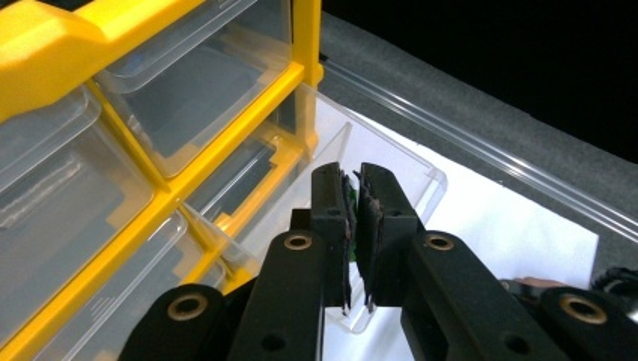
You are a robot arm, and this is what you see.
Kindly provide the distance between the organiser @ x=169, y=184 and the white bench sheet @ x=519, y=226. (in millimeters) No need to be exact. Answer in a sentence. The organiser @ x=169, y=184 and the white bench sheet @ x=519, y=226 are 403 millimetres apart.
Tell me the distance from the viewpoint to the organiser @ x=169, y=184. (in millimeters) No need to be exact. Answer in a sentence. The depth of the organiser @ x=169, y=184 is 173 millimetres.
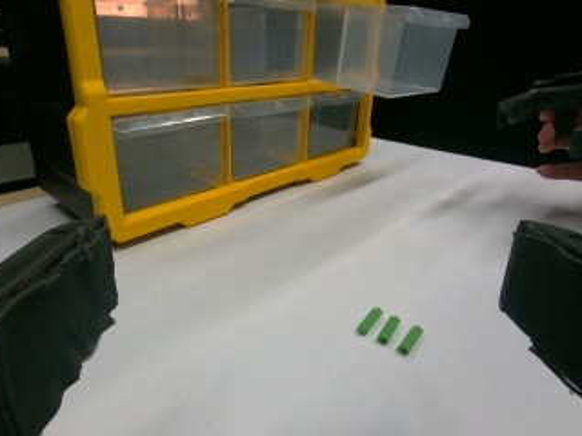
Kindly provide the distance between the organizer @ x=220, y=109 and pixel x=124, y=235. (in millimeters) No need to be exact. Answer in a sentence. The organizer @ x=220, y=109 and pixel x=124, y=235 are 140 millimetres apart.
Tell me the distance from the viewpoint to the organizer @ x=220, y=109. (in millimeters) No need to be exact. Answer in a sentence. The depth of the organizer @ x=220, y=109 is 356 millimetres.
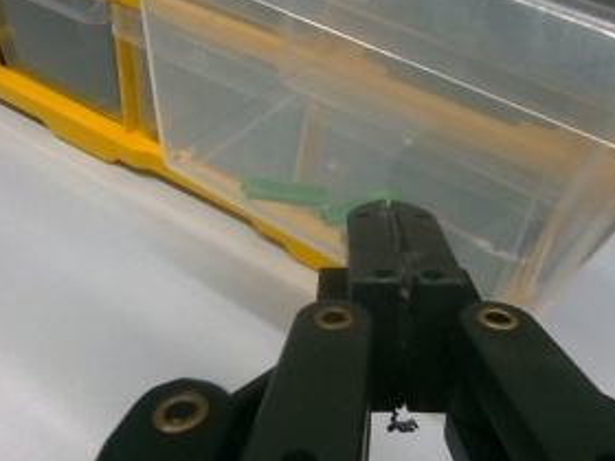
Kindly provide the distance between pixel x=143, y=124 and pixel x=315, y=152. (in millimeters) No need to be exact. Answer in a sentence. Pixel x=143, y=124 and pixel x=315, y=152 are 226 millimetres apart.
Tell me the distance from the viewpoint to pixel x=315, y=152. (in millimeters) No need to be exact. Answer in a sentence. The depth of pixel x=315, y=152 is 109 millimetres.
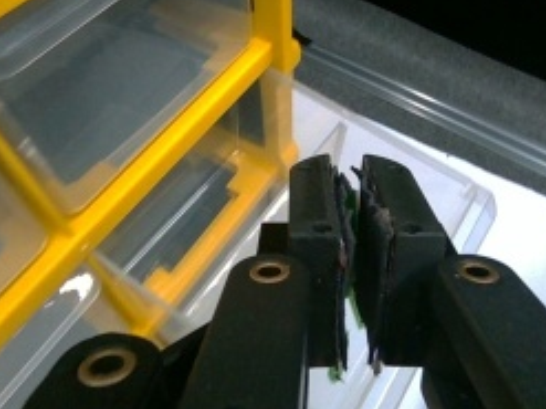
Kindly provide the distance between the drawer @ x=467, y=200 and pixel x=60, y=189. (in millimeters) No need to be exact. Answer in a sentence. The drawer @ x=467, y=200 and pixel x=60, y=189 are 158 millimetres apart.
Tell me the distance from the viewpoint to the drawer @ x=467, y=200. (in millimeters) No need to be exact. Answer in a sentence. The depth of the drawer @ x=467, y=200 is 202 millimetres.
